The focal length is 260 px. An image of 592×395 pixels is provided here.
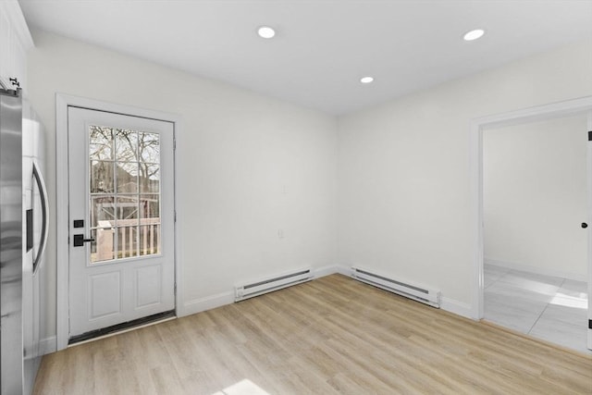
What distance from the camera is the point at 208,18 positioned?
1.97 meters

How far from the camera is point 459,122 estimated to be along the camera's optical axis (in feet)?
9.57

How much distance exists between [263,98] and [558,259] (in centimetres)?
525

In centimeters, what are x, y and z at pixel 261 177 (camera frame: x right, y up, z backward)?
(-47, 27, -348)

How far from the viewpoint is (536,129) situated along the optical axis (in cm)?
432

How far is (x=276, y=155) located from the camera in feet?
11.9

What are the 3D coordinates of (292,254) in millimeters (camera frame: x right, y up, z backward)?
(-48, -850, -3836)

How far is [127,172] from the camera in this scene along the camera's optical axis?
2.53 metres

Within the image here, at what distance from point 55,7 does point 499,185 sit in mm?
6345

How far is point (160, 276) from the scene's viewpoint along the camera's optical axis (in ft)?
8.96

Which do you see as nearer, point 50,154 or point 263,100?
point 50,154

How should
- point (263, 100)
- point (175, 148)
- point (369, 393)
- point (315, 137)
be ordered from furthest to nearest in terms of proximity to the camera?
point (315, 137) > point (263, 100) > point (175, 148) > point (369, 393)

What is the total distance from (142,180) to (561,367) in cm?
396

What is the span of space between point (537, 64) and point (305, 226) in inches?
123

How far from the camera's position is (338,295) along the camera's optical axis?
11.3 ft

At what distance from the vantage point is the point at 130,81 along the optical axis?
8.28 ft

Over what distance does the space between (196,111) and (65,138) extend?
47.2 inches

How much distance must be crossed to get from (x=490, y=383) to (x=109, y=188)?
11.5ft

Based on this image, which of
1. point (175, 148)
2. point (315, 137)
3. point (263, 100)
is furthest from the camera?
point (315, 137)

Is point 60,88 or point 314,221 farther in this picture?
point 314,221

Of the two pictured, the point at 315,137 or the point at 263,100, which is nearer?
the point at 263,100

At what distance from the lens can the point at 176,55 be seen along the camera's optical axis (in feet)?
8.22

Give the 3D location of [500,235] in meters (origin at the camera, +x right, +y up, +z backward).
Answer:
(3.82, -0.71, -4.82)
